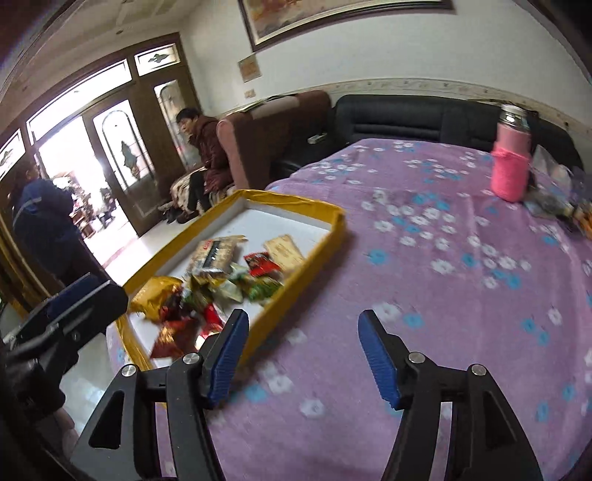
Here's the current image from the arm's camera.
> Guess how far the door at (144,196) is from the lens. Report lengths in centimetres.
Its depth is about 247.3 centimetres.
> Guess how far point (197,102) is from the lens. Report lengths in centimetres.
Its depth is about 254.8 centimetres.
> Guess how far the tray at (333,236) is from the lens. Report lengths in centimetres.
Its depth is about 27.7 centimetres.
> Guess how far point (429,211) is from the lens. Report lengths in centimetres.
Its depth is about 32.3 centimetres.
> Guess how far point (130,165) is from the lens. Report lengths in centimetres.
Its depth is about 216.1 centimetres.
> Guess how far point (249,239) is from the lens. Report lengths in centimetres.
Its depth is about 36.0 centimetres.
